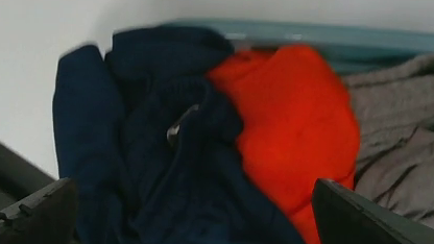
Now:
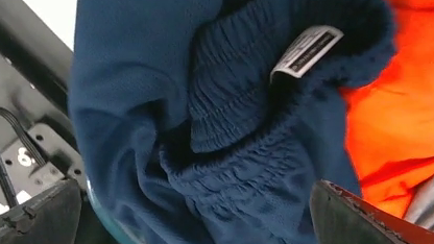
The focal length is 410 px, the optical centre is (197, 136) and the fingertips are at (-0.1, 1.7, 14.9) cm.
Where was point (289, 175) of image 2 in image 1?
[210, 203]
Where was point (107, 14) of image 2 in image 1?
[69, 132]
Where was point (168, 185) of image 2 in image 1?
[140, 242]
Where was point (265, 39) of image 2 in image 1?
[154, 120]
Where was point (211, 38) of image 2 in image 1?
[125, 129]
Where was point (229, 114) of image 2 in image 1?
[150, 169]
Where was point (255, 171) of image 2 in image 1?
[183, 203]
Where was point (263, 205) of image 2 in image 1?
[200, 231]
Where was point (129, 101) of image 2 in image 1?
[96, 183]
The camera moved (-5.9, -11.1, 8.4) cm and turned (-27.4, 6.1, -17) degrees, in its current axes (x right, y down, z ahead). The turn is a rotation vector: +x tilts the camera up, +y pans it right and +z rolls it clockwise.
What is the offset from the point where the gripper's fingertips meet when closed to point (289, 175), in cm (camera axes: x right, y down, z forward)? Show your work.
Match in image 1: (210, 203)
Lens distortion: small
With the camera's turn undone = (210, 203) rotated by (27.4, -6.1, 17) degrees = (175, -1)
Disparity in y = -1 - 175 = -176 px
Pixels from centre = -1 - 136 = -137 px
Depth = (focal length * move down - pixels from centre * move ahead) / disparity = (410 * (-11.1) - (-137) * 8.4) / (-176) = (-4551 - (-1150.8)) / (-176) = -3400.2 / (-176) = 19.3 cm
Right of the camera = (x - centre x) * depth / focal length = (289 - 197) * 19.3 / 410 = 4.3 cm
Down from the camera = (y - centre y) * depth / focal length = (175 - 136) * 19.3 / 410 = 1.8 cm
Offset = (right, down, depth) - fingertips = (4.3, 1.8, 19.3) - (-0.1, 1.7, 14.9) = (4.4, 0.1, 4.4) cm
Between the fingers? no
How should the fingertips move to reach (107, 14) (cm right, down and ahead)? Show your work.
Match in image 1: (69, 132)
Lens distortion: small
With the camera's turn undone = (69, 132) rotated by (27.4, -6.1, 17) degrees = (35, -140)
Disparity in y = -140 - 14 = -154 px
Pixels from centre = -140 - 136 = -276 px
Depth = (focal length * move down - pixels from centre * move ahead) / disparity = (410 * (-11.1) - (-276) * 8.4) / (-154) = (-4551 - (-2318.4)) / (-154) = -2232.6 / (-154) = 14.5 cm
Right of the camera = (x - centre x) * depth / focal length = (107 - 197) * 14.5 / 410 = -3.2 cm
Down from the camera = (y - centre y) * depth / focal length = (14 - 136) * 14.5 / 410 = -4.3 cm
Offset = (right, down, depth) - fingertips = (-3.2, -4.3, 14.5) - (-0.1, 1.7, 14.9) = (-3.1, -6.0, -0.4) cm
Between the fingers? no
